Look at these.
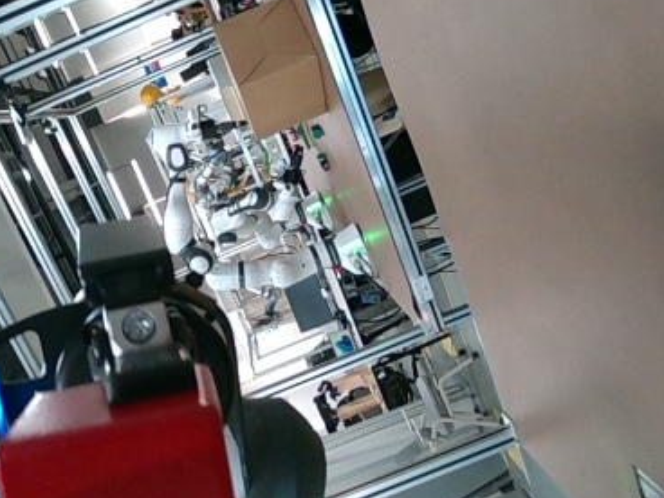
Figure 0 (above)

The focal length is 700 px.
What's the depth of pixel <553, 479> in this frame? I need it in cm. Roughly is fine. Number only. 136
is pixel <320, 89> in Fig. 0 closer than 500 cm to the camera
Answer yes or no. Yes
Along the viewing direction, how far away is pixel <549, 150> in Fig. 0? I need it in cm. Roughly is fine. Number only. 81
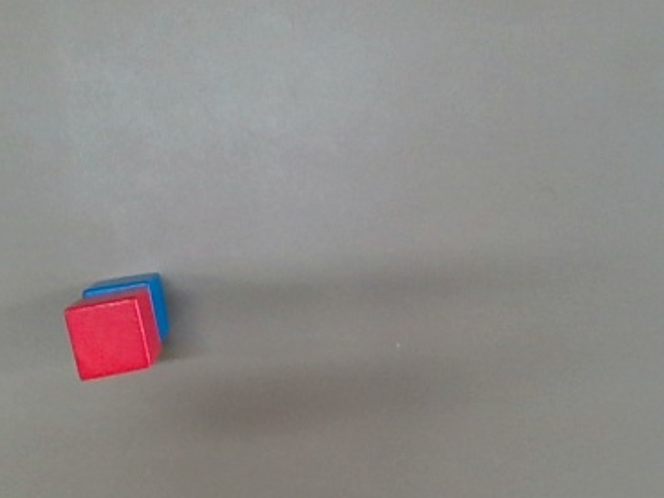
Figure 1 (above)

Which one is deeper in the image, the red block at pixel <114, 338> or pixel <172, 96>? pixel <172, 96>
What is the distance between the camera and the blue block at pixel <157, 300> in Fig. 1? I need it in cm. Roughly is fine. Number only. 51
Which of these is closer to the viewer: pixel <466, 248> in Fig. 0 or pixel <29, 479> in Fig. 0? pixel <29, 479> in Fig. 0
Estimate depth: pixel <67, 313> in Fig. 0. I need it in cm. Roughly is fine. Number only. 28
